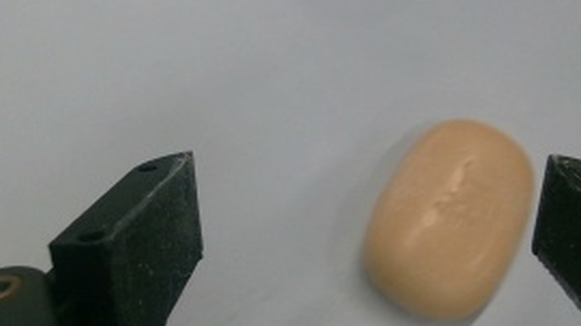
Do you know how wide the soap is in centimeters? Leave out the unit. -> 5.8
